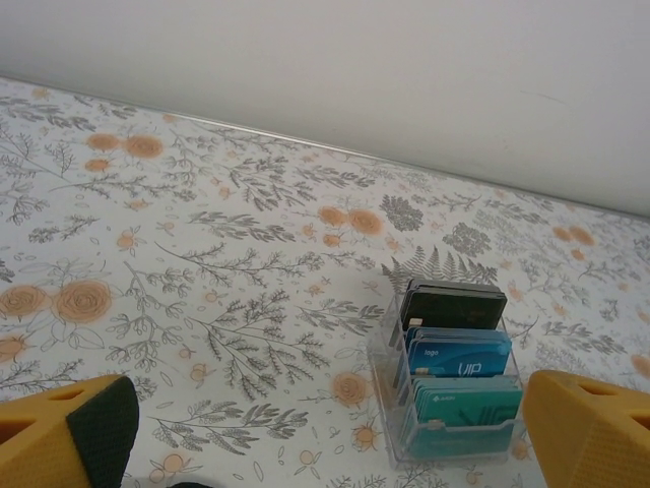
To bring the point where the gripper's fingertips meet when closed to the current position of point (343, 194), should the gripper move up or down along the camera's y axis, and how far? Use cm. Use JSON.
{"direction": "up", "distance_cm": 9.6}

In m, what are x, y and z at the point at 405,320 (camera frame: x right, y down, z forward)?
(0.068, 0.061, 0.318)

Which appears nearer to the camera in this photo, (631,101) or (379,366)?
(379,366)

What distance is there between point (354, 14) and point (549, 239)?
40.0 centimetres

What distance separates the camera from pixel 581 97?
57.8 cm

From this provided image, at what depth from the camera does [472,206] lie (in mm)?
557

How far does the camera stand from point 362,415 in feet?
1.039

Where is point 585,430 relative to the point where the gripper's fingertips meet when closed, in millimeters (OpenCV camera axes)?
(47, -1, -21)

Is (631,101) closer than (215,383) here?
No

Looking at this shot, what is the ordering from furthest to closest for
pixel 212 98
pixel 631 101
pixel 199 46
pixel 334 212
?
pixel 631 101, pixel 212 98, pixel 199 46, pixel 334 212

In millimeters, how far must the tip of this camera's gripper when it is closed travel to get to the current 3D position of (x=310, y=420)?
232

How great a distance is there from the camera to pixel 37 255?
32.5cm

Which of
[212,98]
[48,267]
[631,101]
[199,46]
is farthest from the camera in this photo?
[631,101]

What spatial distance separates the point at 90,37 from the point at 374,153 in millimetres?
411

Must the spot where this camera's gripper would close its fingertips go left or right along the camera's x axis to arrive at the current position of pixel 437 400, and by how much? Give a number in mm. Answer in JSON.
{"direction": "right", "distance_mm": 83}

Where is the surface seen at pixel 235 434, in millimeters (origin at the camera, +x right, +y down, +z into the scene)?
(-60, 134, 281)

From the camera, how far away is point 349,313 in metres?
0.378

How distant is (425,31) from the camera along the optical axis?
1.634ft

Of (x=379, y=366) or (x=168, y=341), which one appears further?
(x=379, y=366)

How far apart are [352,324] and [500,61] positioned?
0.415 meters

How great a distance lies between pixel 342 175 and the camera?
1.693 ft

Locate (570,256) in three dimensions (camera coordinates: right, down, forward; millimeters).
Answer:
(345, 17, 548)

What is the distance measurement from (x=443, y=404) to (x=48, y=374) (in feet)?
0.917

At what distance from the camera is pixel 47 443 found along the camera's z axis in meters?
0.066

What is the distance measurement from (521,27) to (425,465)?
0.515 meters

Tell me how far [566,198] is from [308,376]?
638 mm

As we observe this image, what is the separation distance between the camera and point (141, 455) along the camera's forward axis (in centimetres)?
25.7
